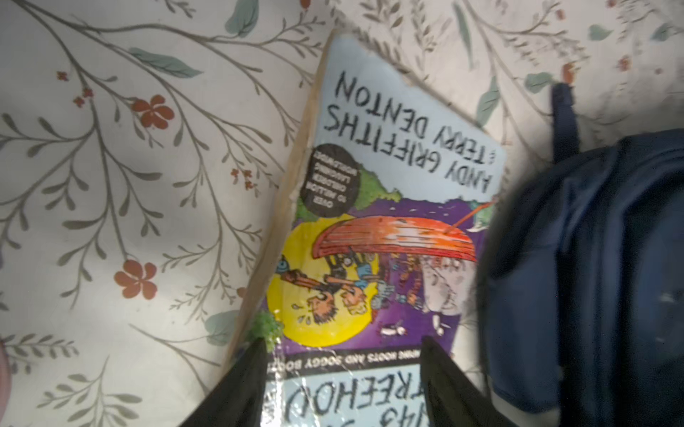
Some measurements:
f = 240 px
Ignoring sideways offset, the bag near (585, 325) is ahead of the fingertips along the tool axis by 3.8 cm.
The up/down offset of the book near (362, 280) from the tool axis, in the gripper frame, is 0.4 cm up.
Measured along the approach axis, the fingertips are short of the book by 3.3 cm.
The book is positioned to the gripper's right.
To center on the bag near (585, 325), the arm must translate right.
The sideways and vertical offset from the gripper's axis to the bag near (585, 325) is 15.0 cm right and 3.5 cm down.
